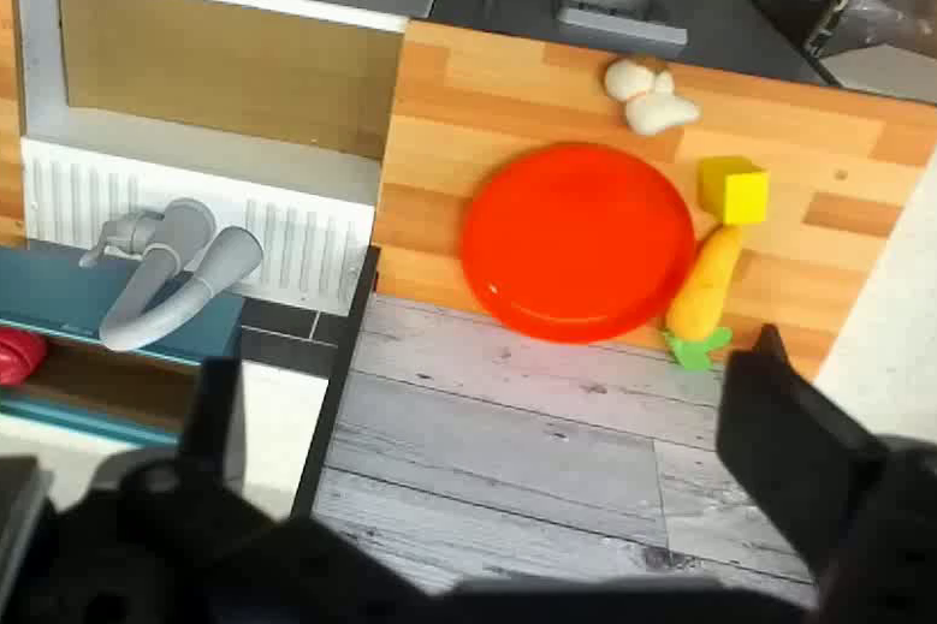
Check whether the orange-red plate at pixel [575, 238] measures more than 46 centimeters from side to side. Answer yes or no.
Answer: No.
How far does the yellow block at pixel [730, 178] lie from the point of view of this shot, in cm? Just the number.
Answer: 66.4
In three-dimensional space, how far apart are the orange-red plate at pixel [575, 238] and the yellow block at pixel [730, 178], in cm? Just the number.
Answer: 12.7
